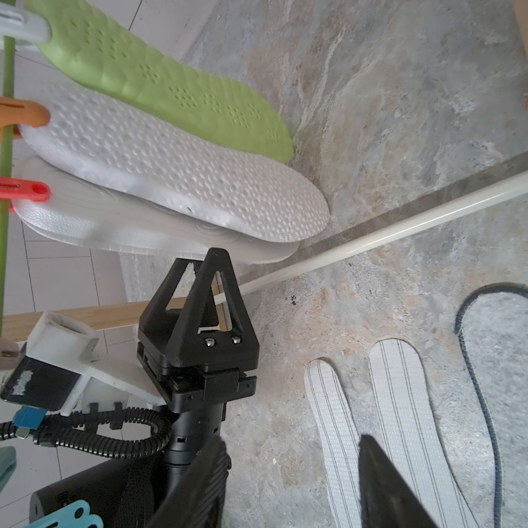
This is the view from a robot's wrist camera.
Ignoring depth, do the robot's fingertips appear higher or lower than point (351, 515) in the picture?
higher
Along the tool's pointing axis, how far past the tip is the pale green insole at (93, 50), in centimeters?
16.5
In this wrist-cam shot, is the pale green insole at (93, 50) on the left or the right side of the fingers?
left
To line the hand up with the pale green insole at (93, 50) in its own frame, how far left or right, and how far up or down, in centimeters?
12.5 to the left / 12.6 up
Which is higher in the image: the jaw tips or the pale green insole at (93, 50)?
the pale green insole at (93, 50)
